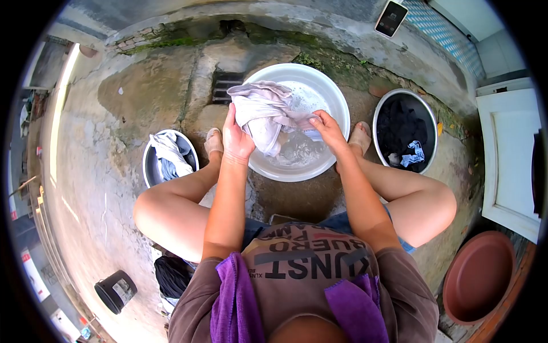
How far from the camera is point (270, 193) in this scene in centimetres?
75.9

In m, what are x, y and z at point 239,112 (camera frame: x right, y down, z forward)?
(-0.083, -0.126, 0.351)

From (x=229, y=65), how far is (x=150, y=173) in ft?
2.248

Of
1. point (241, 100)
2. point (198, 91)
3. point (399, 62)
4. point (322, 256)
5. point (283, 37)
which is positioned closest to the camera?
point (322, 256)

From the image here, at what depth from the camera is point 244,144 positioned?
385 millimetres

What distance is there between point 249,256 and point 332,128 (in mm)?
340

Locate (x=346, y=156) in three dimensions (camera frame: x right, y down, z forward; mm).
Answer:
(164, -40, 402)

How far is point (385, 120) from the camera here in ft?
1.995

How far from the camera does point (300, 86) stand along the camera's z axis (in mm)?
598

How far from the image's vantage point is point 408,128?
55.7cm

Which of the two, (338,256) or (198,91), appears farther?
(198,91)

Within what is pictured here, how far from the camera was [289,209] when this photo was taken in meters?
0.766

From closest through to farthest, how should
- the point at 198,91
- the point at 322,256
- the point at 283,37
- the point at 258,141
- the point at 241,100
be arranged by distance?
the point at 322,256 < the point at 241,100 < the point at 258,141 < the point at 283,37 < the point at 198,91

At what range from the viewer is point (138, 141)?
804 millimetres

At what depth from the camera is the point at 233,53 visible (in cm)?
72.7

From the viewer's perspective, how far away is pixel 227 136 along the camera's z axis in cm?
36.9

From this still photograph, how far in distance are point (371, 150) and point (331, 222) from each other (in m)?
0.407

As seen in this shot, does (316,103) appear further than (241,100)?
Yes

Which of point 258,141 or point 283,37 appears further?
point 283,37

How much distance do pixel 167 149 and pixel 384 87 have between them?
40.98 inches

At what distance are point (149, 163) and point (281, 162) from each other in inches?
26.97

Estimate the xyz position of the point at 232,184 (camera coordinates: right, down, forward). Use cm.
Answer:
(-9.8, 2.5, 37.3)

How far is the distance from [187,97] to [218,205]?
73.8 centimetres
